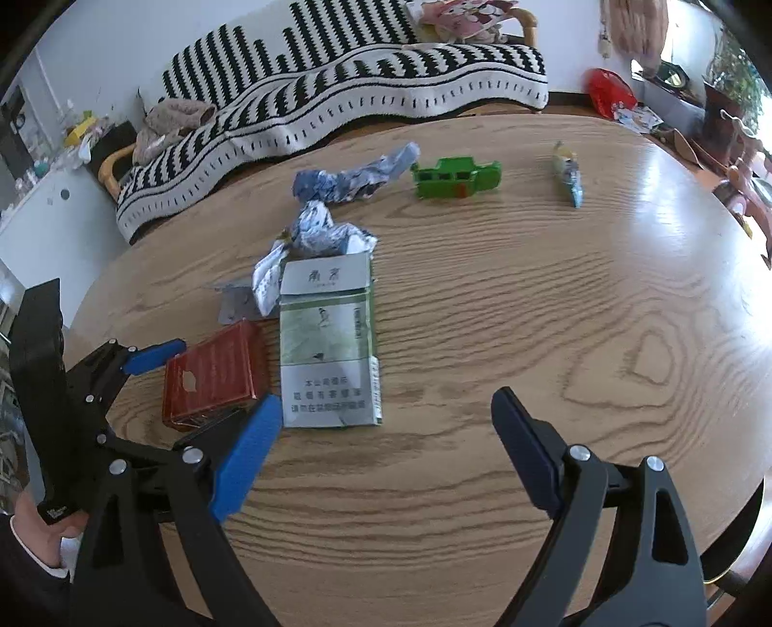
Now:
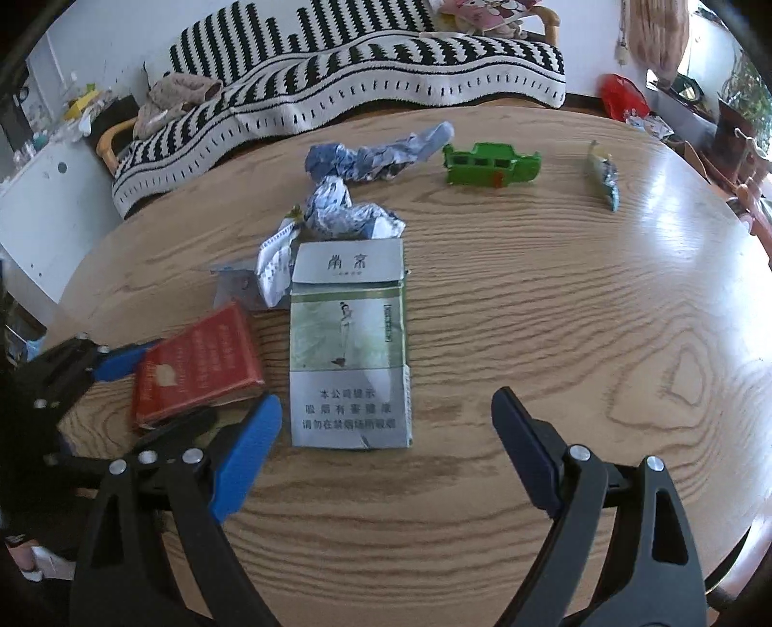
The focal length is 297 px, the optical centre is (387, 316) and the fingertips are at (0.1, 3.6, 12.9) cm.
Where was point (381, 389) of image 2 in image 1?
[352, 377]
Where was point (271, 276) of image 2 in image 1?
[264, 290]
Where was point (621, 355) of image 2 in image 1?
[577, 340]
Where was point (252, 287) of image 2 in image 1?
[251, 301]
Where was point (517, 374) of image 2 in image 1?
[473, 362]
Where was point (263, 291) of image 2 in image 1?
[258, 303]
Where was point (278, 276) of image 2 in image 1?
[269, 290]
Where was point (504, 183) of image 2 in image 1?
[468, 193]
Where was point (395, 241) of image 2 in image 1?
[365, 255]
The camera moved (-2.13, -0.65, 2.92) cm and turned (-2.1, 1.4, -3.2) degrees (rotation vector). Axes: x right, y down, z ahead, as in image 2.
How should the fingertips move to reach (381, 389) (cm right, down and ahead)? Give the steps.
Same point in image 1: (352, 377)
Lens distortion: small
Without the rotation = (352, 377) rotated by (2.1, -1.4, 3.2) degrees = (342, 364)
Disparity in x = 342 - 381 = -39 px
Pixels from centre = 342 - 387 = -45 px
Depth = (focal length * move right - pixels from centre * move ahead) / disparity = (297 * (-2.13) - (-45) * 2.92) / (-39) = (-632.61 - (-131.4)) / (-39) = -501.21 / (-39) = 12.9 cm
Right of the camera = (x - centre x) * depth / focal length = (381 - 387) * 12.9 / 297 = -0.3 cm
Down from the camera = (y - centre y) * depth / focal length = (389 - 316) * 12.9 / 297 = 3.2 cm
From the fingertips = (right, down, depth) - fingertips = (-0.3, 3.2, 12.9) - (0.1, 3.6, 12.9) = (-0.4, -0.4, 0.0) cm
Between the fingers? yes
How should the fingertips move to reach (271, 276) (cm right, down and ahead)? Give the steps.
Same point in image 1: (264, 290)
Lens distortion: too large to triangulate
Depth ~ 14.8 cm
Right of the camera ~ -6.1 cm
Down from the camera ~ -2.1 cm
From the fingertips = (right, down, depth) - fingertips = (-6.1, -2.1, 14.8) - (0.1, 3.6, 12.9) = (-6.2, -5.7, 1.9) cm
Between the fingers? no
